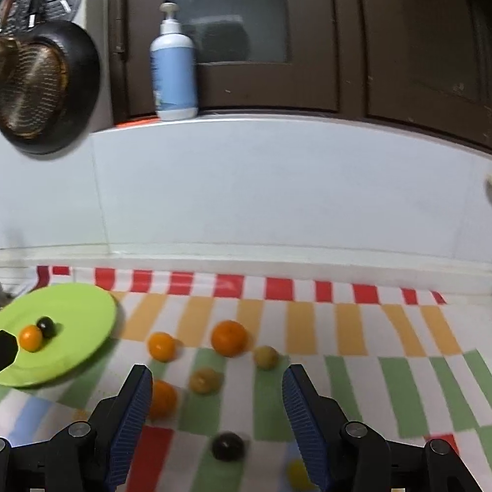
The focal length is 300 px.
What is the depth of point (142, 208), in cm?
44.0
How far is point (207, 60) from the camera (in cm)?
36.9
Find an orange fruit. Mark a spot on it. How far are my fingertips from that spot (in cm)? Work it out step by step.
Where the fingertips would meet: pixel (220, 373), depth ≈ 12.9 cm
Orange fruit: pixel (230, 336), depth ≈ 32.3 cm
Forward = object depth - fingertip depth = 32.3 - 12.9 = 19.4 cm
Right of the fingertips ≈ 1.3 cm
Down from the fingertips ≈ 1.4 cm
Straight-line distance = sqrt(forward^2 + right^2 + down^2) = sqrt(19.4^2 + 1.3^2 + 1.4^2) = 19.5 cm
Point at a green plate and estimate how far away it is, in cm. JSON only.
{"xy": [83, 312], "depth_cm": 40.8}
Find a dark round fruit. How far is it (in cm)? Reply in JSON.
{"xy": [227, 447], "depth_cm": 21.9}
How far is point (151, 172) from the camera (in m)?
0.408
